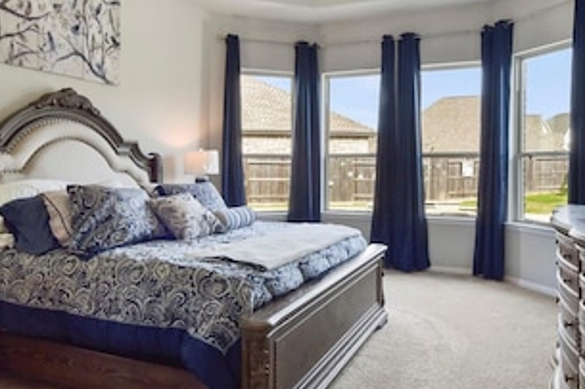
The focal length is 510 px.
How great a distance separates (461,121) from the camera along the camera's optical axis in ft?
17.9

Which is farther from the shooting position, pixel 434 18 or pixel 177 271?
pixel 434 18

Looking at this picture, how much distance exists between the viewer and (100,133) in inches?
159

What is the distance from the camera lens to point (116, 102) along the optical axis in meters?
4.34

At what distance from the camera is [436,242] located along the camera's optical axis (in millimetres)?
5545

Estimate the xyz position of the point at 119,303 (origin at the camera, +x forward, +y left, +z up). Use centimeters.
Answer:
(237, 78, -49)

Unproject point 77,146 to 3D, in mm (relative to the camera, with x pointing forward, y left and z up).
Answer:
(3812, 1594, 369)

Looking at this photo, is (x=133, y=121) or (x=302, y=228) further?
(x=133, y=121)

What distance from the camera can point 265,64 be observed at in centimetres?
576

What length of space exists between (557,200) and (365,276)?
2437 millimetres

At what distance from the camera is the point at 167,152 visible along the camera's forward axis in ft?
16.4

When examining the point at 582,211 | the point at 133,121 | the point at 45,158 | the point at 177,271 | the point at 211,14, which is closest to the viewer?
the point at 177,271

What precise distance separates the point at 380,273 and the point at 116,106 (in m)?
2.60

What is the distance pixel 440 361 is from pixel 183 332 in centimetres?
165

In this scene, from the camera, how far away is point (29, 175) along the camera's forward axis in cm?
344

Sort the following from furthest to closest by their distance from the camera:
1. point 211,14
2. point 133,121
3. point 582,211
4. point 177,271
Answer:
point 211,14 → point 133,121 → point 582,211 → point 177,271

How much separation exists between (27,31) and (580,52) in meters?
4.30

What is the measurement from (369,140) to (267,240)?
3144 mm

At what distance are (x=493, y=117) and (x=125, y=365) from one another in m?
4.03

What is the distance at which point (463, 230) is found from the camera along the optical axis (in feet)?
17.7

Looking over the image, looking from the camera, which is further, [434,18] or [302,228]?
[434,18]

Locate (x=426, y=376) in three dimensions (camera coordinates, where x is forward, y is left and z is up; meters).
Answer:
(2.86, -0.75, -1.00)

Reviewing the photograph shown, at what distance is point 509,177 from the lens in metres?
5.00
